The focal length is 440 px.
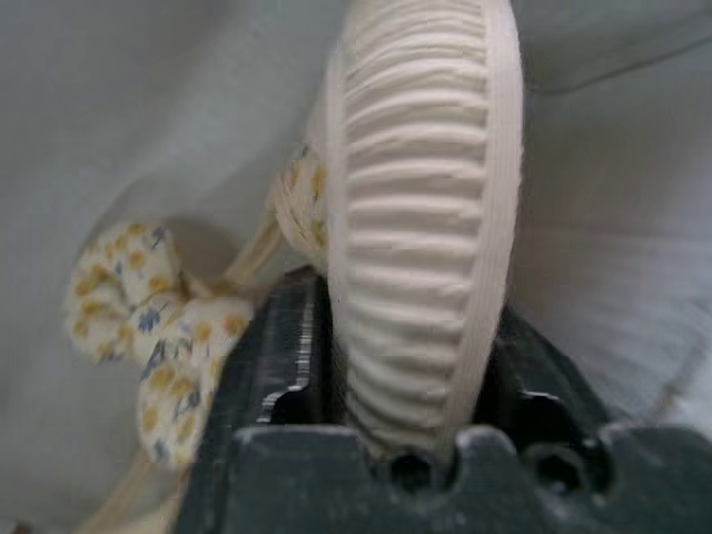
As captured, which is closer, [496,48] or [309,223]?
[496,48]

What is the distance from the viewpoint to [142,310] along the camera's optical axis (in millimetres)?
139

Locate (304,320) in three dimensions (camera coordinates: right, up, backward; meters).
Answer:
(-0.008, -0.009, -0.071)

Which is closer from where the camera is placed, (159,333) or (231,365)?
(231,365)

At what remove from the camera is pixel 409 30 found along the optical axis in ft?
0.204

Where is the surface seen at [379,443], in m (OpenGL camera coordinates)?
(0.004, -0.026, -0.064)

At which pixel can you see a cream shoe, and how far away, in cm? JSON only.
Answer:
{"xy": [417, 221], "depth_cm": 5.9}

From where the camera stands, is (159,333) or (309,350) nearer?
(309,350)

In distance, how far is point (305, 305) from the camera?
0.247ft

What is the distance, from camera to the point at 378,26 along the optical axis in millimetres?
65

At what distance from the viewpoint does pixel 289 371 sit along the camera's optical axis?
61 millimetres

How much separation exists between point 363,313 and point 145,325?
0.330 ft

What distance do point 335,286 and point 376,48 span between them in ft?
0.116

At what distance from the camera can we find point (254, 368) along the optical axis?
0.064 metres

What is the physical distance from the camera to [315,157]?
8.9cm

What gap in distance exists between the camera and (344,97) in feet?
0.217
